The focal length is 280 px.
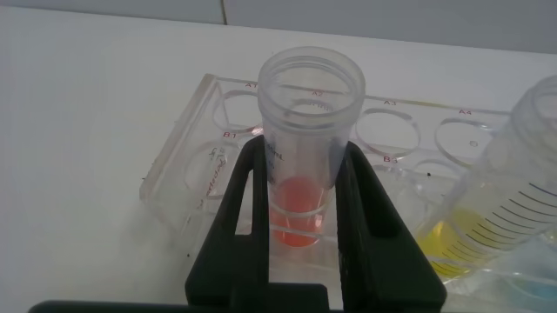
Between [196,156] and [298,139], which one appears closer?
[298,139]

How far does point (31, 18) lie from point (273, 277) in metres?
0.420

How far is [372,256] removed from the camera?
0.074 metres

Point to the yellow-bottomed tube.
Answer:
(499, 200)

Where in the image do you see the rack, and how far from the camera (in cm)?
[188,174], 20.4 cm

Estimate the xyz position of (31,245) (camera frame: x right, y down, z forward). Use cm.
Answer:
(-15.5, 5.5, 17.7)

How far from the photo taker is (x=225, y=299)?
0.067 meters

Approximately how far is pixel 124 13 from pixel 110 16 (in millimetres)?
16

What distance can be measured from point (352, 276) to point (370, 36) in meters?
0.277

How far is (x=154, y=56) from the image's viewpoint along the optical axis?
0.939 feet

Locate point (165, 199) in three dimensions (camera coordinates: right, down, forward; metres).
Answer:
(-0.076, 0.027, 0.193)

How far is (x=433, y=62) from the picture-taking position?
268mm

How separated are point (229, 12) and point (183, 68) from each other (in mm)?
89

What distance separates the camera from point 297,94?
116 millimetres

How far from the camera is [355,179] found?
0.326 feet

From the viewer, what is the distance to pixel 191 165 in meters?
0.208

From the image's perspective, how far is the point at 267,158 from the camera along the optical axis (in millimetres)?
117

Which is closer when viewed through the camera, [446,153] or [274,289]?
[274,289]

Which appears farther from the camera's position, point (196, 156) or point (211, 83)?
point (211, 83)
